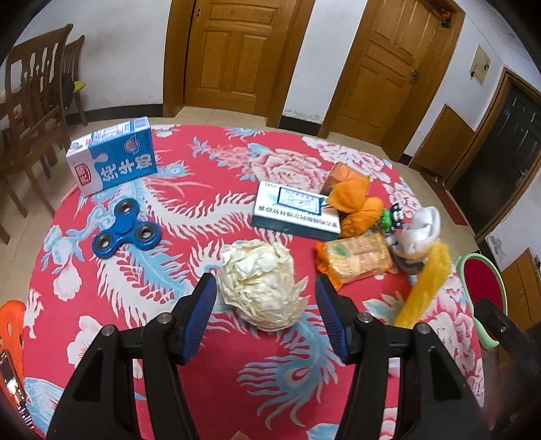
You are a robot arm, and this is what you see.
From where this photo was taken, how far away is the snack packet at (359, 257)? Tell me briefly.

Estimated at 17.9 centimeters.

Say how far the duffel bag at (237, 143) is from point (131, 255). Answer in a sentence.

I can't find the duffel bag in this picture.

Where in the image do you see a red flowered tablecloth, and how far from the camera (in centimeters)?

(236, 389), 11.1 centimeters

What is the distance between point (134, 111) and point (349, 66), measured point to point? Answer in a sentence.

That's roughly 180.1 centimeters.

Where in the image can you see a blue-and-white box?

(297, 213)

